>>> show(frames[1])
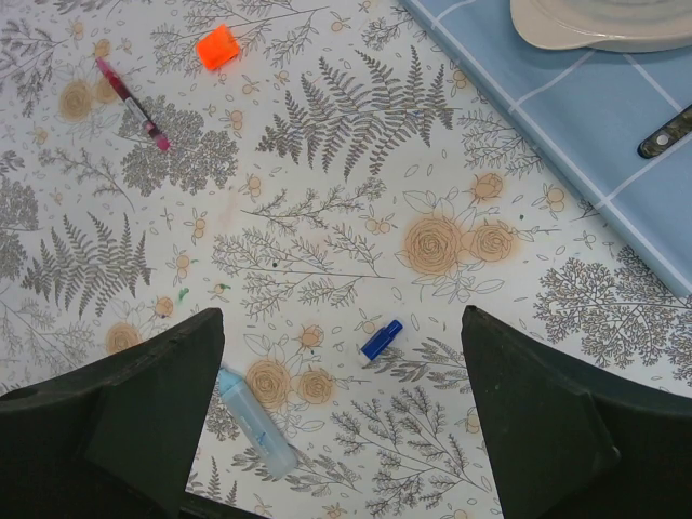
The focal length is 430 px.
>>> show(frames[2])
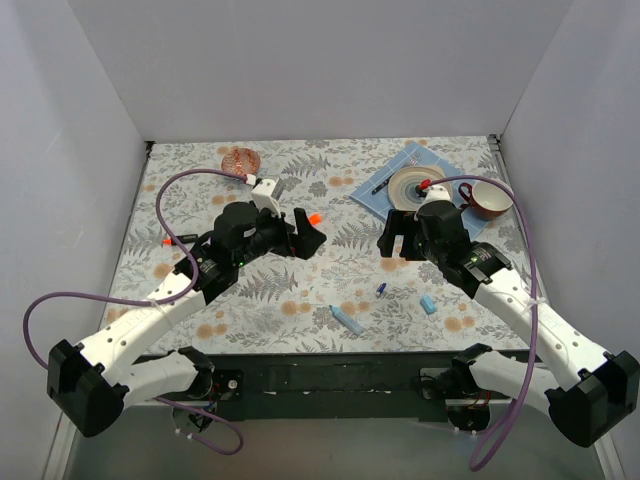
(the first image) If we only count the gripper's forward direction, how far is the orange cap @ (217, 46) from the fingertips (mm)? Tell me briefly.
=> 278 mm more.
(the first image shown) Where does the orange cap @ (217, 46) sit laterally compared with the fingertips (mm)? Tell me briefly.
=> 106 mm to the left, more or less.
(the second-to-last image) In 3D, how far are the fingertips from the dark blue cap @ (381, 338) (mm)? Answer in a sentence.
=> It's 163 mm.
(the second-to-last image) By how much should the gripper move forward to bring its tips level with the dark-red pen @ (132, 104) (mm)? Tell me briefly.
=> 268 mm in the pointing direction.
